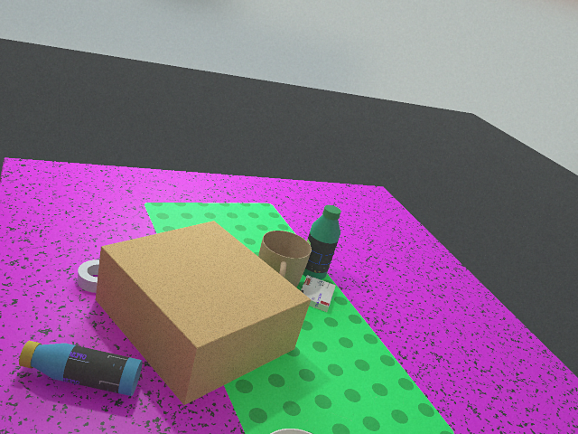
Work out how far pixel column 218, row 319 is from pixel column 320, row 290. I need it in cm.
29cm

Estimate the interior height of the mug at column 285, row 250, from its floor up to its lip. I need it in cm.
7cm

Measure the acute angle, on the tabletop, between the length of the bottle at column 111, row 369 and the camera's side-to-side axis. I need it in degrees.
3°

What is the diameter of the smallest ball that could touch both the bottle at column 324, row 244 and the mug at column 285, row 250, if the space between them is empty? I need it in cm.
1cm

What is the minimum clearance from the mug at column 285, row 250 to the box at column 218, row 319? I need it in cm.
4cm

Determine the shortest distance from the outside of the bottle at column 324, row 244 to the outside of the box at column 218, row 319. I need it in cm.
15cm

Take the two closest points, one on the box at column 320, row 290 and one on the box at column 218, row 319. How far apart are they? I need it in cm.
9cm

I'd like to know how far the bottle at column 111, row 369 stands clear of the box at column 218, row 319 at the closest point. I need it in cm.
2cm

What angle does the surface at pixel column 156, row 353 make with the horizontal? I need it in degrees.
90°

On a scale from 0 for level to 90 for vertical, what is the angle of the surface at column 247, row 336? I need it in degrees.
90°

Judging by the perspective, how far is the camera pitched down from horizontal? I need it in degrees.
27°

